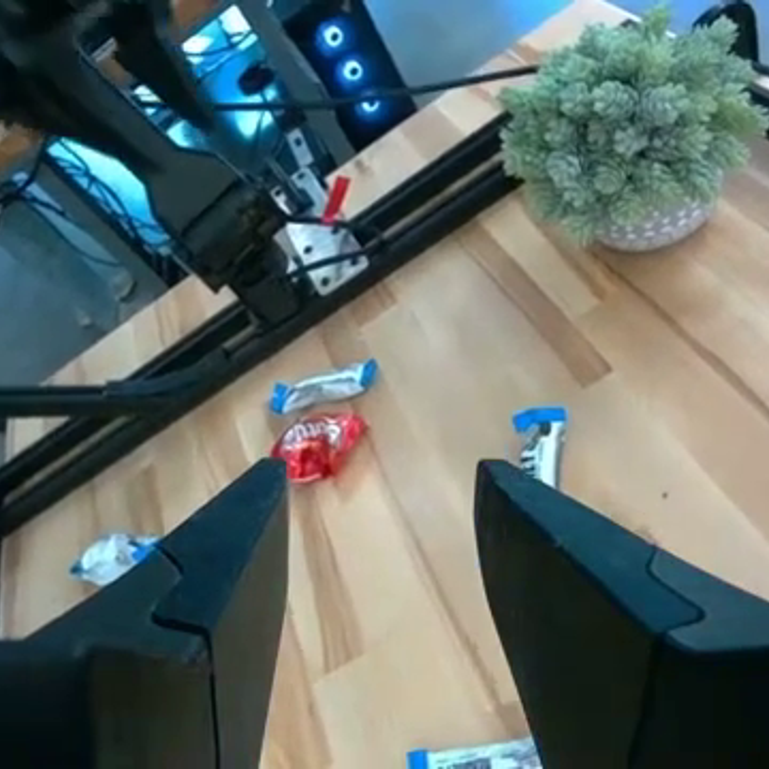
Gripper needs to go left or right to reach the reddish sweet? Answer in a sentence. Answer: Horizontally, the reddish sweet is offset from the gripper to the left.
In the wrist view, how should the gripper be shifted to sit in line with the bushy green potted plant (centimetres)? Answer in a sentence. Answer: Before approaching the bushy green potted plant, the arm must first move 15.9 cm right and 5.8 cm up.
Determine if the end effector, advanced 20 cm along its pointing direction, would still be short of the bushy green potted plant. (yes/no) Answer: yes
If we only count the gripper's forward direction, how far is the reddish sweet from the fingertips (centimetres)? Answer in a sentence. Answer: Ignoring sideways offset, the reddish sweet is ahead of the fingertips along the tool axis by 36.6 cm.
